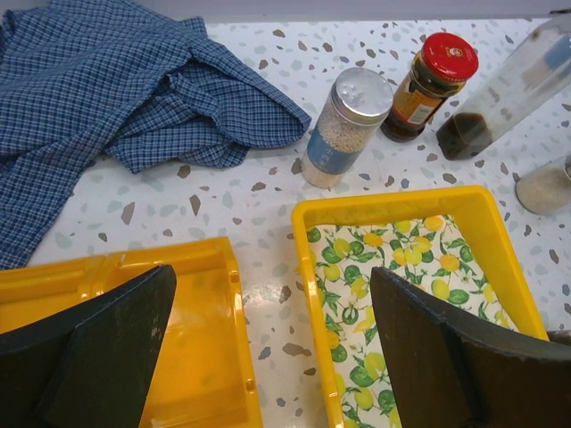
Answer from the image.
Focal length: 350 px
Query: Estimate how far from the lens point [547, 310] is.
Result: 43.9 cm.
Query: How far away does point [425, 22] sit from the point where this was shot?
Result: 59.8 cm.
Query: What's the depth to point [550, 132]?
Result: 55.6 cm.
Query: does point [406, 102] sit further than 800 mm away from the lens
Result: No.
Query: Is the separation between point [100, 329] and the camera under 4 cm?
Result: No.
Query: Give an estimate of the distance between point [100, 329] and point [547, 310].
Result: 52.2 cm.
